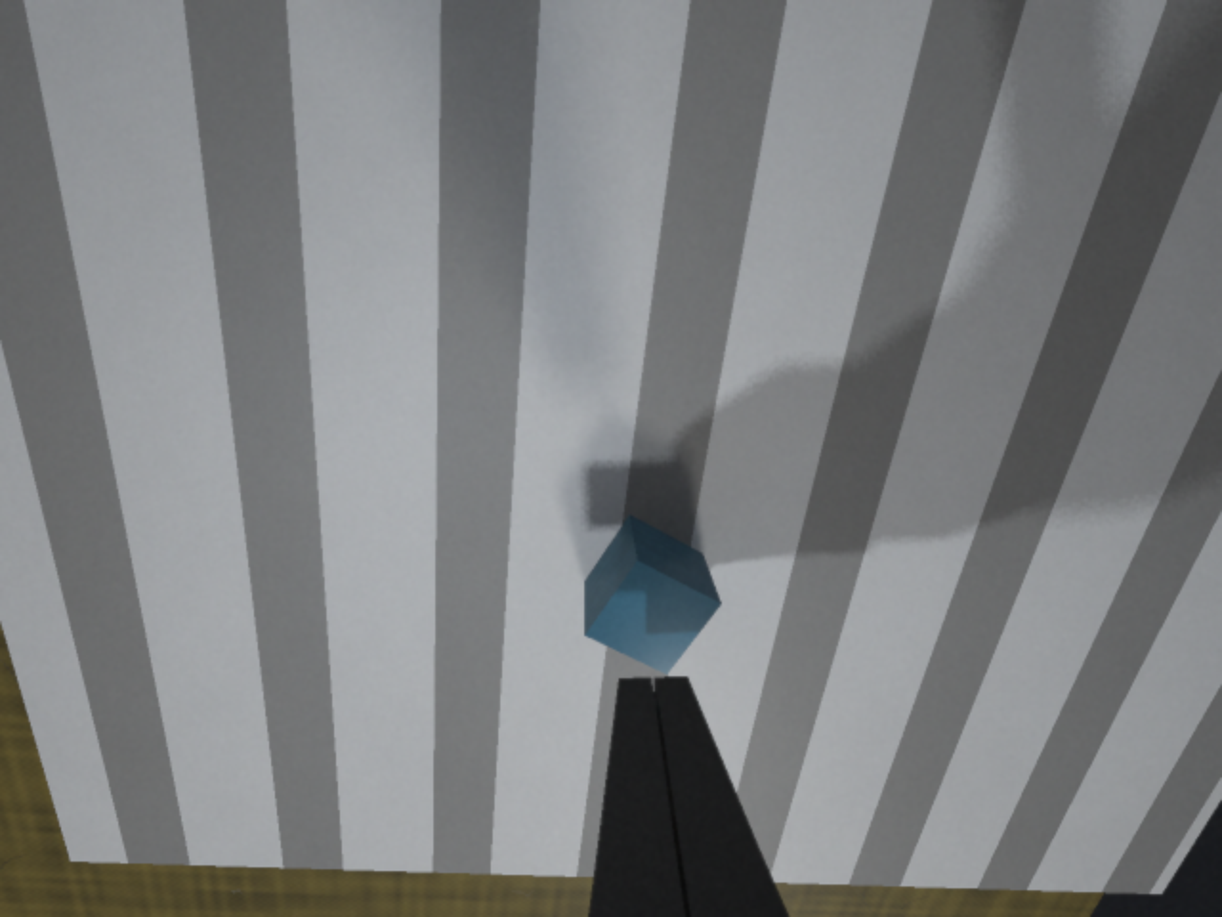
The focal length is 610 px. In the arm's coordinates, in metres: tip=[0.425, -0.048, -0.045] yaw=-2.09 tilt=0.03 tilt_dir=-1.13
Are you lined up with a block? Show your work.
Block: pixel (648, 597)
Where the gripper would land: (642, 627)
Error right in the picture ≈ 0.002 m
Error up in the picture ≈ 0.008 m
Picture right, in the arm's axes = (cos(yaw), sin(yaw)) = (cos(-2.09), sin(-2.09)) = (-0.496, -0.868)
Picture up, in the arm's axes = (-sin(yaw), cos(yaw)) = (0.868, -0.496)
Move = error right × picture right + error up × picture up = 0.002 × (-0.496, -0.868) + 0.008 × (0.868, -0.496) = (0.006, -0.006) m
New position = tip + move = (0.425, -0.048) + (0.006, -0.006) = (0.431, -0.054) m
Distance to move = √(0.006² + (-0.006)²) = 0.008 m
Lined up (within 0.02 m)? 0.008 < 0.02, so yes
